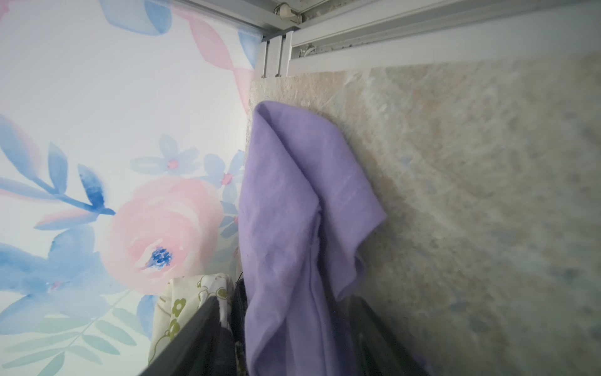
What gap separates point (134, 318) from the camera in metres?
0.260

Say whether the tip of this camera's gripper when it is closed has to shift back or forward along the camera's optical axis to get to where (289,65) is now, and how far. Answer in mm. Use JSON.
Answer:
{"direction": "forward", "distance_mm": 82}

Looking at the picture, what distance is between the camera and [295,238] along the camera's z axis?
0.324ft

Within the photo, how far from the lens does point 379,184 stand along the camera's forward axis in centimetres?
9.3

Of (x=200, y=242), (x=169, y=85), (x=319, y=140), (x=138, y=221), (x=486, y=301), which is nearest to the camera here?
(x=486, y=301)

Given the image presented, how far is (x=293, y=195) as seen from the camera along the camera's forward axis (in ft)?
0.341

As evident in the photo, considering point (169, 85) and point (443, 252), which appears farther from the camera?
point (169, 85)

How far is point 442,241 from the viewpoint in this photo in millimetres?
74

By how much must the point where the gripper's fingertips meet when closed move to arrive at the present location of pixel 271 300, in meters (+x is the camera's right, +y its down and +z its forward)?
(-0.006, 0.001, 0.008)

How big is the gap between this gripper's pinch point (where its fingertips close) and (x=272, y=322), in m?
0.014

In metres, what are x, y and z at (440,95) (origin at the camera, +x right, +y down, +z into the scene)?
(0.054, -0.030, 0.072)

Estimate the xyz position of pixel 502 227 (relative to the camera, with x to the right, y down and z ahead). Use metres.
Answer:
(0.063, 0.011, 0.061)

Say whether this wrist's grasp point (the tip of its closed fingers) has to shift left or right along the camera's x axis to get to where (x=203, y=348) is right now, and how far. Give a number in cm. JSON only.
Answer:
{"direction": "left", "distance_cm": 2.8}

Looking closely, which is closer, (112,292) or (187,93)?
(187,93)

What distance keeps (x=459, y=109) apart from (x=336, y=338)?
0.329ft

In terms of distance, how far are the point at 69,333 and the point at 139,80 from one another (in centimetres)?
26.4

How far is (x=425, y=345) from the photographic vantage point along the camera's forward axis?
0.080 meters

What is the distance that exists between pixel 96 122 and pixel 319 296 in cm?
22.4

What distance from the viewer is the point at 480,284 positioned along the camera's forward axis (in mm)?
66

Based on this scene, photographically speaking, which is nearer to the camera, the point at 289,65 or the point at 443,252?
the point at 443,252

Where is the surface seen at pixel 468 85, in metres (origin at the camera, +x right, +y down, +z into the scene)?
(0.058, -0.030, 0.066)

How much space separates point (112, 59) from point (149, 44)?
0.031m

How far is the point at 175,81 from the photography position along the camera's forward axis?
203 mm

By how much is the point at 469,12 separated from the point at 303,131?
2.90 inches

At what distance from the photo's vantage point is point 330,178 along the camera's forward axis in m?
0.098

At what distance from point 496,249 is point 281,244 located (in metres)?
0.077

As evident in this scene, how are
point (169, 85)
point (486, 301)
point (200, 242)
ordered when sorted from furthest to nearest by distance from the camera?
point (200, 242), point (169, 85), point (486, 301)
